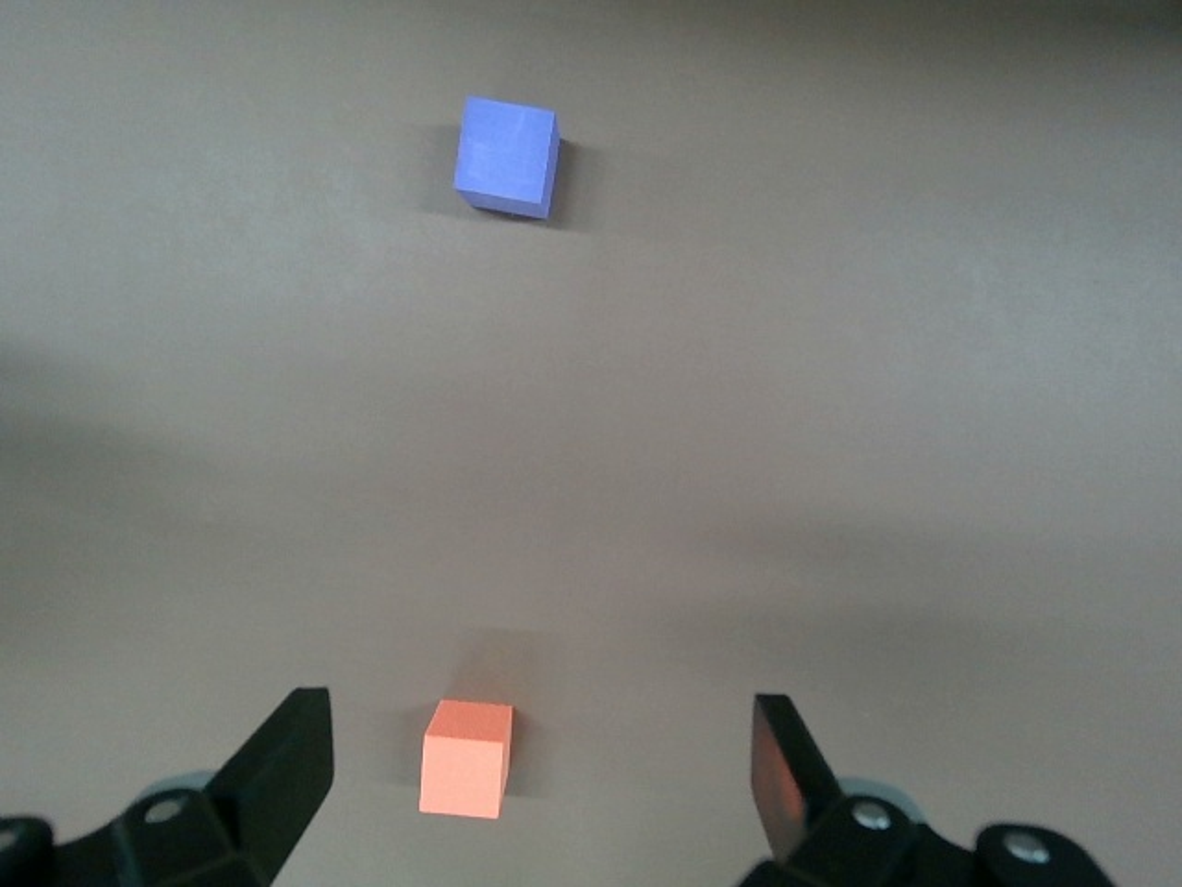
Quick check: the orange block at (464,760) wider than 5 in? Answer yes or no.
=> No
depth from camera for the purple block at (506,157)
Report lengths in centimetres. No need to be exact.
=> It's roughly 47 cm from the lens.
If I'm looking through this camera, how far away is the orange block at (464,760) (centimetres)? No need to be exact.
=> Maybe 54 cm.
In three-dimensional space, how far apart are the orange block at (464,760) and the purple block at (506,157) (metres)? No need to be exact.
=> roughly 0.43 m
